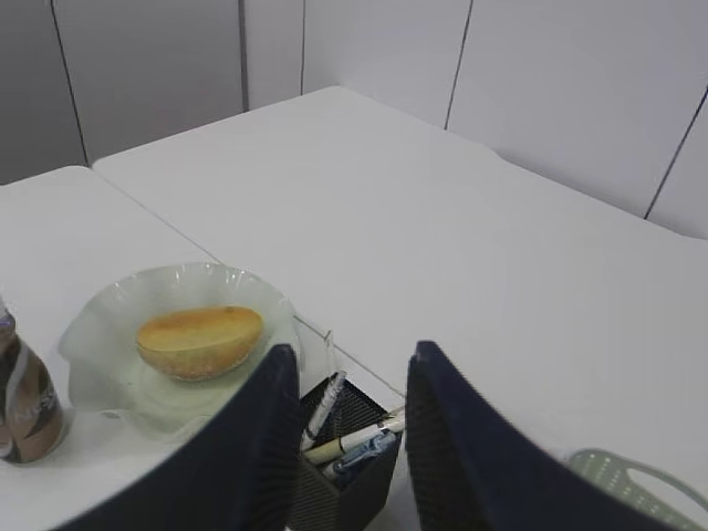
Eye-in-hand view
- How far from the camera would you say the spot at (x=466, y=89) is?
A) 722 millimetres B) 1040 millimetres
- B
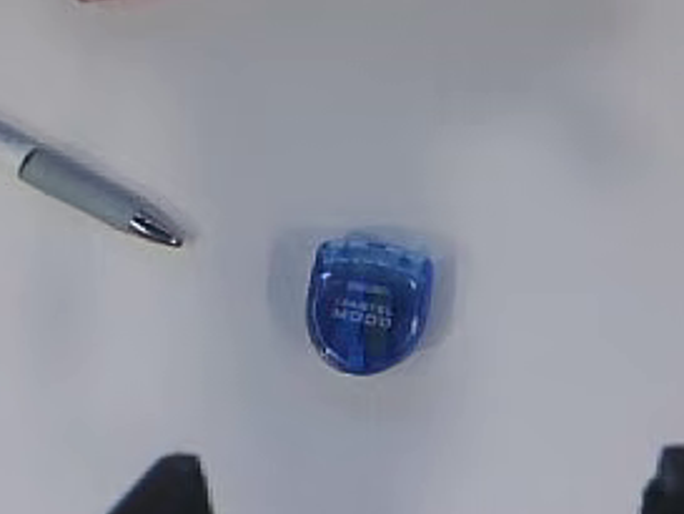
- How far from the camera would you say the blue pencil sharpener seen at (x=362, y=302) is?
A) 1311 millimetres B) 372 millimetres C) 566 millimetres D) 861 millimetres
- B
